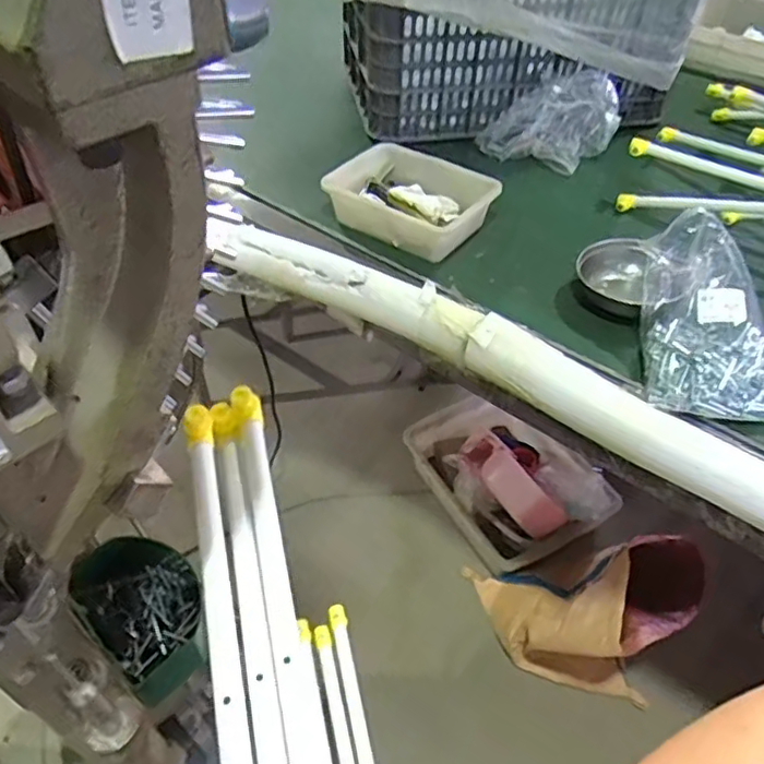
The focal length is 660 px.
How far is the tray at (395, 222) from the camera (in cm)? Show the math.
Endpoints: (327, 172), (474, 233)
Physical size ≈ 25.1 cm
Size in the image = √((474 - 327)² + (233 - 172)²) = 159 px
Depth = focal length × physical size / size in the image = 660 × 25.1 / 159 = 104.2 cm
